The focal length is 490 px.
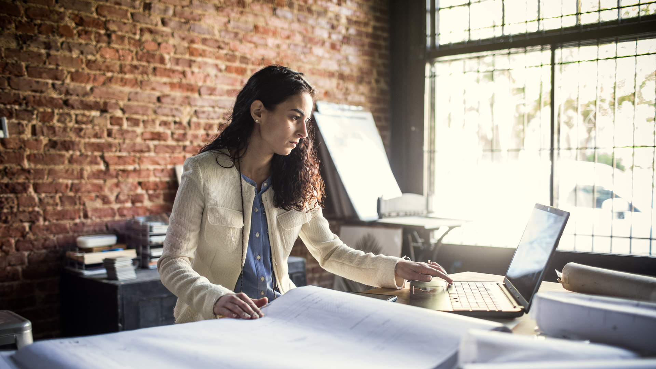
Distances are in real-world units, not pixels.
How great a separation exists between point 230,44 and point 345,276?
238 cm

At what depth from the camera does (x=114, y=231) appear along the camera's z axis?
2.94 metres

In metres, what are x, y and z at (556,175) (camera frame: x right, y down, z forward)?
(1.87, -0.08, 3.99)

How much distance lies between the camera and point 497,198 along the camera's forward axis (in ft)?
14.0

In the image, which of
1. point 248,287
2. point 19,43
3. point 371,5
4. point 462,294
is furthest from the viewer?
point 371,5

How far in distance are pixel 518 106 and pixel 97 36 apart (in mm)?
3271

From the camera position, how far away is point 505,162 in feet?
14.0

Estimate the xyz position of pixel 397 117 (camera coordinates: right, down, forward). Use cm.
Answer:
(69, -66, 484)

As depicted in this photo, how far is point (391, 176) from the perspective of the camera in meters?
4.25

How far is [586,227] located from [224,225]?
10.6 feet

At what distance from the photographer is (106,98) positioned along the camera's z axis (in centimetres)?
289

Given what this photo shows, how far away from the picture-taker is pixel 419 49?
15.3 ft

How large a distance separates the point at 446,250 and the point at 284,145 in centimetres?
294

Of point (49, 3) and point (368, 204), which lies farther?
point (368, 204)

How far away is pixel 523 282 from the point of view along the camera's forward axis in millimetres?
1313

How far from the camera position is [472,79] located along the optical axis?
14.5ft

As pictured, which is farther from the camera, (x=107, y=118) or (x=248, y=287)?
(x=107, y=118)

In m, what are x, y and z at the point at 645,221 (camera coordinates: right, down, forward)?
(2.35, 0.28, 3.61)

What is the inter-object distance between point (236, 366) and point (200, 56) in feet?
9.76

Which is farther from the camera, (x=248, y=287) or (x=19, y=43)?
(x=19, y=43)

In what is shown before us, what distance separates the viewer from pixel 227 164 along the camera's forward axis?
1768 millimetres

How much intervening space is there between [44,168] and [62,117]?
0.30m

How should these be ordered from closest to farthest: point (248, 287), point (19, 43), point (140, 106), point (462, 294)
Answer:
point (462, 294), point (248, 287), point (19, 43), point (140, 106)
